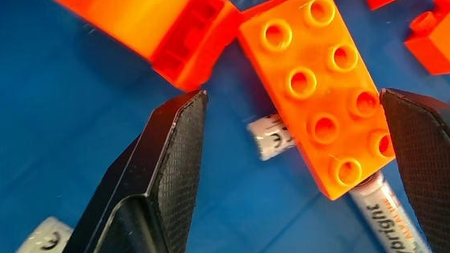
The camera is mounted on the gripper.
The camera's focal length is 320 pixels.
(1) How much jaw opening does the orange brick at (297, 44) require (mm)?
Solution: Probably around 34 mm.
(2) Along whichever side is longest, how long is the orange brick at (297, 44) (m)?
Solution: It's 0.066 m long.
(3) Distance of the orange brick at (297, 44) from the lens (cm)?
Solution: Estimated at 10.6 cm.
